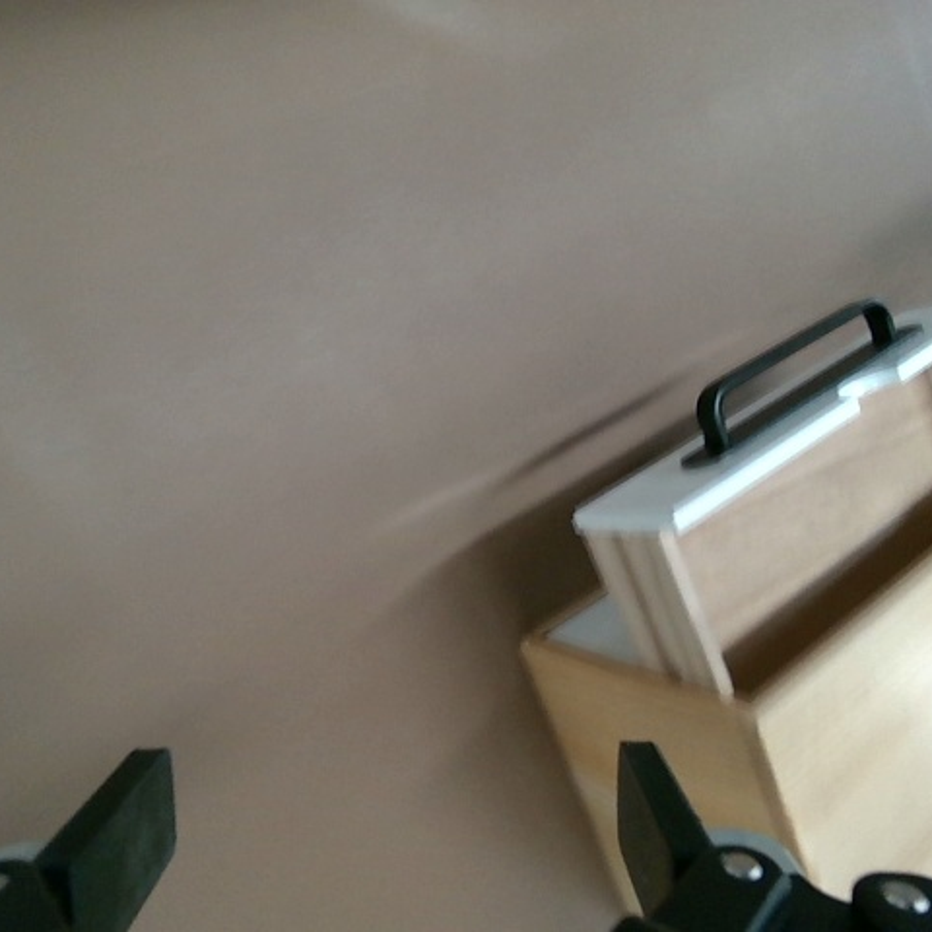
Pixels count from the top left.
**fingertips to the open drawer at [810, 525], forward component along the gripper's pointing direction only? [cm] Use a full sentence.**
The open drawer at [810, 525] lies ahead of the gripper tips, along the gripper axis, by 29.5 centimetres.

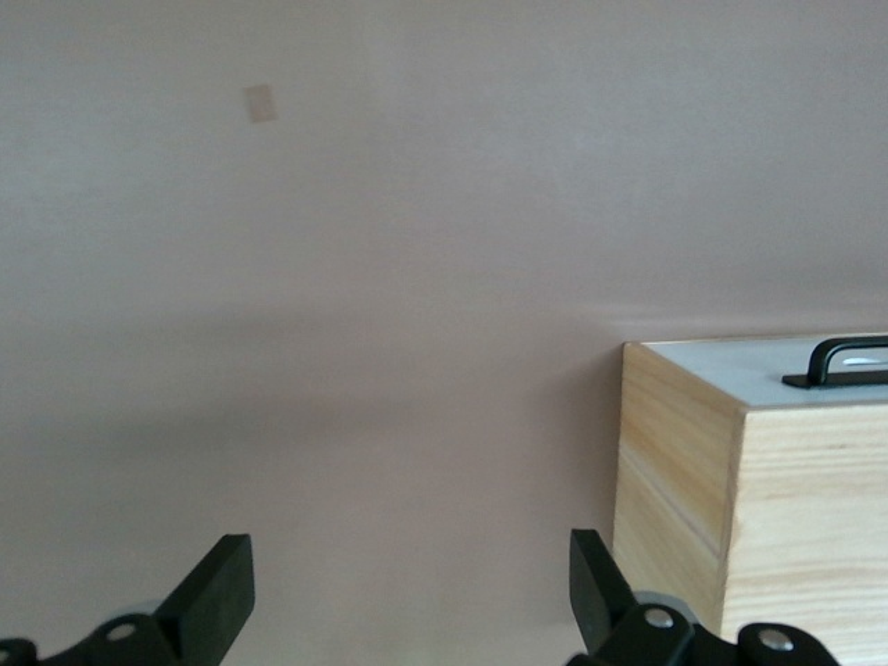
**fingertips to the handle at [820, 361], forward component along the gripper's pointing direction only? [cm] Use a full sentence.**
The handle at [820, 361] lies ahead of the gripper tips, along the gripper axis, by 23.1 centimetres.

